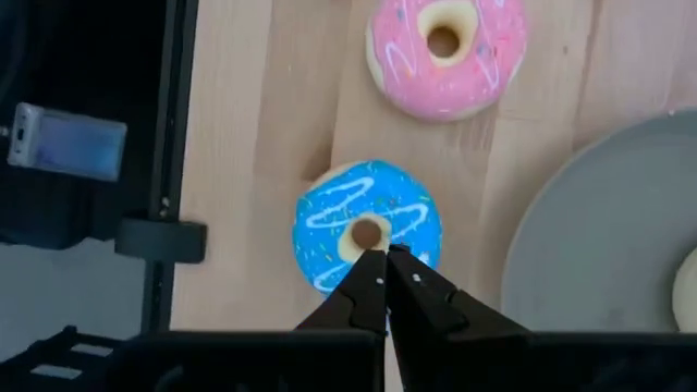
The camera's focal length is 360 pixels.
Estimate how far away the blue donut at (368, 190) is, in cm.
19.2
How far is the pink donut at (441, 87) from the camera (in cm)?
17.9
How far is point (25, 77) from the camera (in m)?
0.39
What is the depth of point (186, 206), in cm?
22.1
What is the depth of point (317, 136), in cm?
21.2
